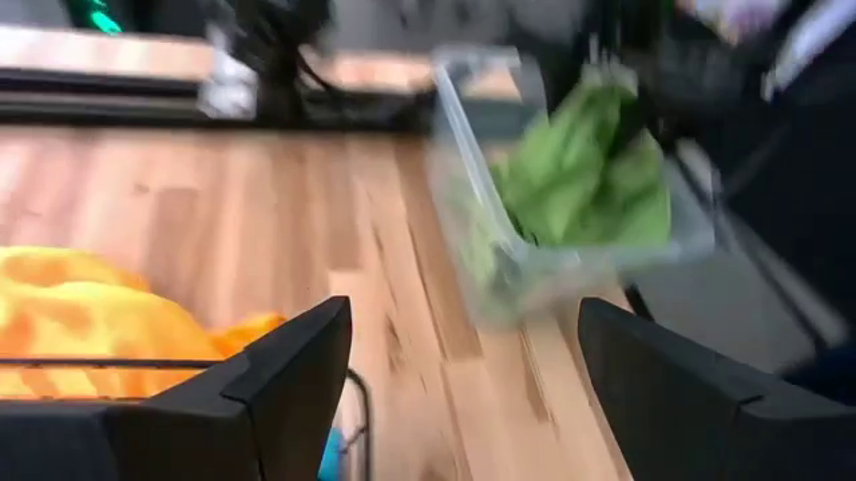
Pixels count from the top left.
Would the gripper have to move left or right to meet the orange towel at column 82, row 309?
Left
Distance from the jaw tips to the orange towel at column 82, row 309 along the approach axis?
Approximately 16.9cm
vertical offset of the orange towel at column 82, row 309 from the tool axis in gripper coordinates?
Down 9.0cm
